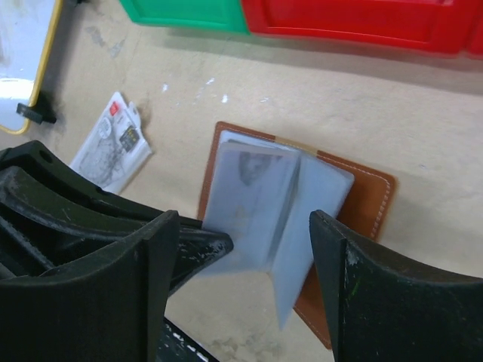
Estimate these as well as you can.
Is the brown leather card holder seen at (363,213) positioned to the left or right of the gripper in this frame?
Right.
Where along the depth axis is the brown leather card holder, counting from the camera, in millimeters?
195 millimetres.
